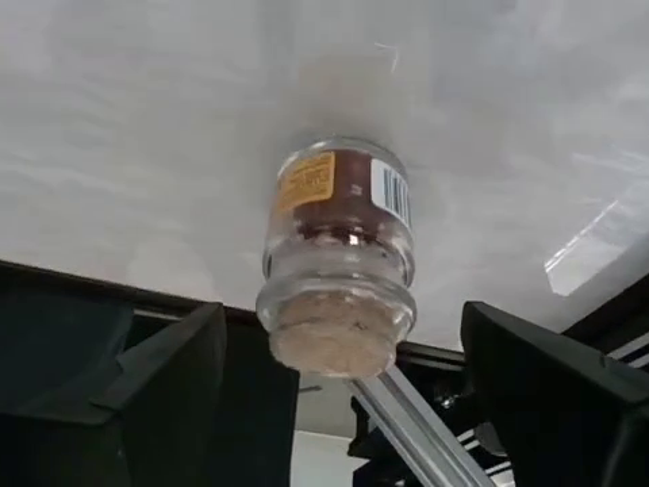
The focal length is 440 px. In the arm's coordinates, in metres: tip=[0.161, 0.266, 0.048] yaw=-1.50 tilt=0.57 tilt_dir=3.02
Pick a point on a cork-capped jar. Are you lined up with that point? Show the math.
Cork-capped jar: pixel (338, 257)
Going straight down, the gripper lands at: (350, 320)
Error right in the image ≈ -0.005 m
Error up in the image ≈ 0.006 m
Image right, in the arm's axes = (cos(yaw), sin(yaw)) = (cos(-1.50), sin(-1.50)) = (0.071, -0.997)
Image up, in the arm's axes = (-sin(yaw), cos(yaw)) = (0.997, 0.071)
Move = error right * image right + error up * image up = -0.005 * (0.071, -0.997) + 0.006 * (0.997, 0.071) = (0.006, 0.005) m
Goal = tip + move = (0.161, 0.266) + (0.006, 0.005) = (0.167, 0.271) m
Distance to move = sqrt(0.006^2 + 0.005^2) = 0.008 m
Lined up (within 0.02 m)? 0.008 < 0.02, so yes
